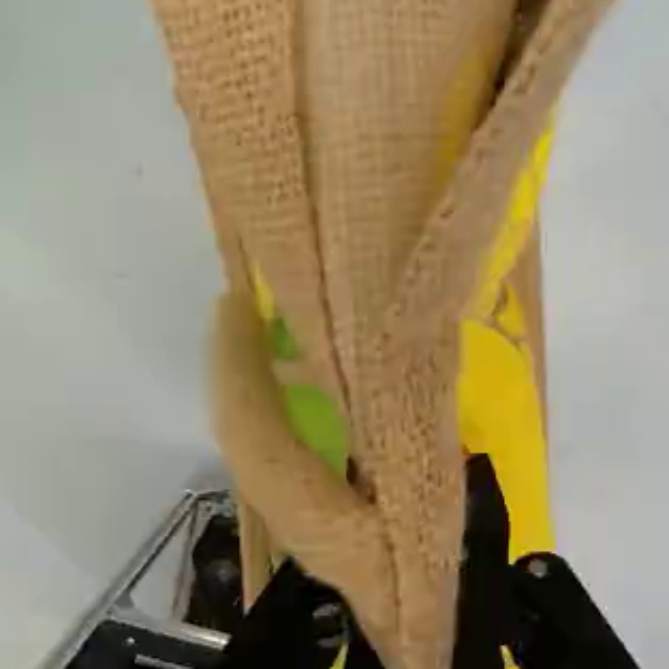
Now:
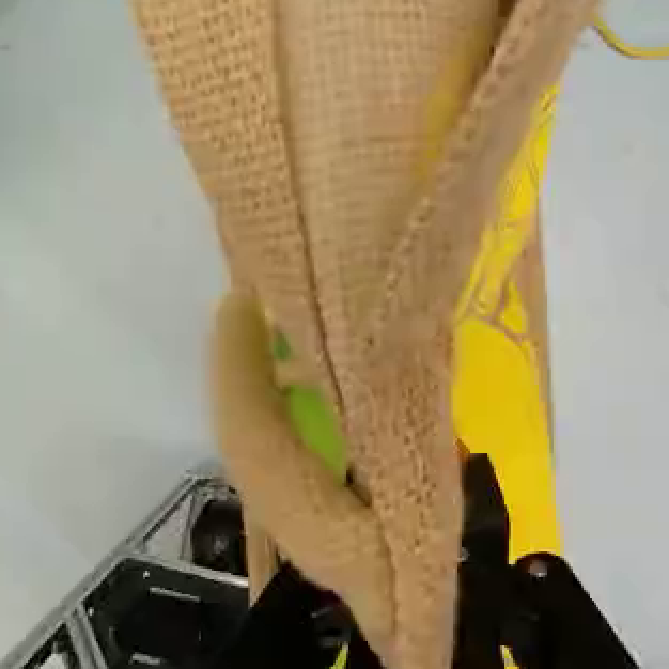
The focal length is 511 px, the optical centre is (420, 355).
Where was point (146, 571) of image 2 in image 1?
[130, 637]
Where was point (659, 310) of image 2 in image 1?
out of view
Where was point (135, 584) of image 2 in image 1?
[118, 652]
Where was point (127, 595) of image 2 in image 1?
[107, 667]
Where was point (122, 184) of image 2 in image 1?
[95, 128]
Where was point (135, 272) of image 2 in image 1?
[117, 240]
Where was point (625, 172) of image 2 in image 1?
out of view
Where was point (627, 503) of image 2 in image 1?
out of view
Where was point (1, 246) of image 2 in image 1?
out of view
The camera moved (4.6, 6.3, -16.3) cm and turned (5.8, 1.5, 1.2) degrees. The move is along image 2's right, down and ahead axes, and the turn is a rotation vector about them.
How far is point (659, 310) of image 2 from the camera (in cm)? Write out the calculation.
Same point in image 1: out of view, so can't triangulate
Depth by eye ≈ 87.0 cm
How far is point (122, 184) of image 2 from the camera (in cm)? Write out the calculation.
Same point in image 1: (95, 128)
Lens distortion: small
Without the rotation = (95, 128) rotated by (-5.8, -1.5, -1.2) degrees = (85, 191)
Shift in x = 85 - 122 = -37 px
Pixels from centre = 85 - 420 = -335 px
Depth = (focal length * move right - pixels from centre * move ahead) / shift = (511 * 4.6 - (-335) * (-16.3)) / (-37) = (2350.6 - 5460.5) / (-37) = -3109.9 / (-37) = 84.1 cm
